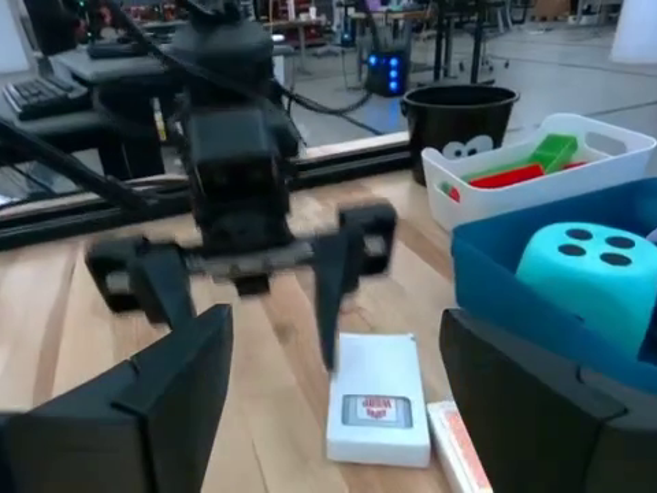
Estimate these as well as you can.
### Which one's nearer, point [397, 414] or point [329, 85]?
point [397, 414]

### Which one's nearer, the white card pack at [378, 401] or point [548, 403]?
point [548, 403]

### Which one's nearer, point [620, 291] or point [342, 286]?
point [342, 286]

### Which one's nearer, point [605, 330] or point [467, 325]?
point [467, 325]

